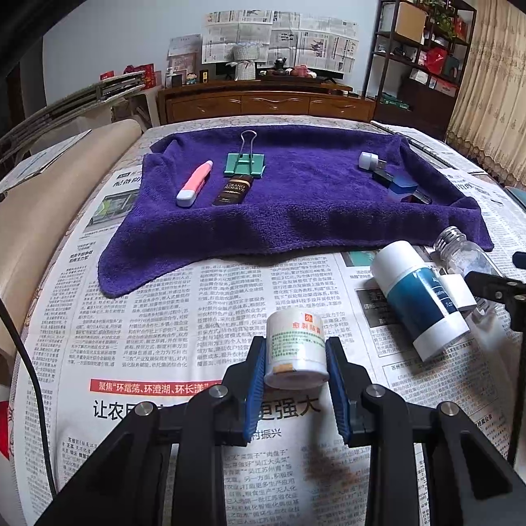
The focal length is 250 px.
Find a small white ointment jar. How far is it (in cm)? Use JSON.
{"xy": [296, 348], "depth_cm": 9.9}
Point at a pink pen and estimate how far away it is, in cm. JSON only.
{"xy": [194, 184], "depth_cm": 21.6}
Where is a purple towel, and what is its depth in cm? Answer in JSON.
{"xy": [299, 211], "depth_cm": 16.7}
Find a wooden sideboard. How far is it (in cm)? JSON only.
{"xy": [267, 103], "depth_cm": 163.0}
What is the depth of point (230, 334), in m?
0.141
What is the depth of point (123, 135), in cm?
31.9
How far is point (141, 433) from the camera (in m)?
0.052
